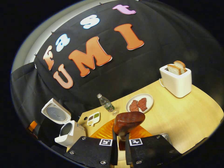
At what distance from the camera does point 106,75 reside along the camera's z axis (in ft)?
2.324

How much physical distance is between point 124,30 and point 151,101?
690 millimetres

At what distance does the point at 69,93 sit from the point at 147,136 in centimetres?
107.1

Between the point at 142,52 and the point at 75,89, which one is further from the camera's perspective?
the point at 75,89

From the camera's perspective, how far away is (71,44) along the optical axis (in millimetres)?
599

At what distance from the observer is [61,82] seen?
2.774ft

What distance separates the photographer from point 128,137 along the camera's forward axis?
7.1 cm

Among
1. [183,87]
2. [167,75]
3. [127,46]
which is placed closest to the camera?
[183,87]

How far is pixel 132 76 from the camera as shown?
0.674 m

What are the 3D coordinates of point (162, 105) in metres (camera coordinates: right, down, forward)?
(0.299, 0.143, 0.353)

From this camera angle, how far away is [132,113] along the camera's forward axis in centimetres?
7.7

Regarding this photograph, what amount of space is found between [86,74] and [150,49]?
66.8 cm

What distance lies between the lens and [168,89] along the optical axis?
0.400m

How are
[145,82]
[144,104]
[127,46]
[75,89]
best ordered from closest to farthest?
1. [144,104]
2. [127,46]
3. [145,82]
4. [75,89]

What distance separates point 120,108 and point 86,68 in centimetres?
53.2

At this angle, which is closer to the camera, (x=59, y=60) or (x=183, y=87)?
(x=183, y=87)

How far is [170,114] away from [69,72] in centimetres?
98.3

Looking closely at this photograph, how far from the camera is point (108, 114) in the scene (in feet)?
1.982

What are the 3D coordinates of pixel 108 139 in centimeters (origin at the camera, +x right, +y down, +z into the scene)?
(-0.7, 7.3, 6.5)

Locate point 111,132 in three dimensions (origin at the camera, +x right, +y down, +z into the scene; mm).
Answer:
(-3, 77, 86)

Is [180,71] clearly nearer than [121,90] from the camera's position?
Yes

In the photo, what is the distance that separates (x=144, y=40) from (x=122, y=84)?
524 mm

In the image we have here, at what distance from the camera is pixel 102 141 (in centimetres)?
6.1
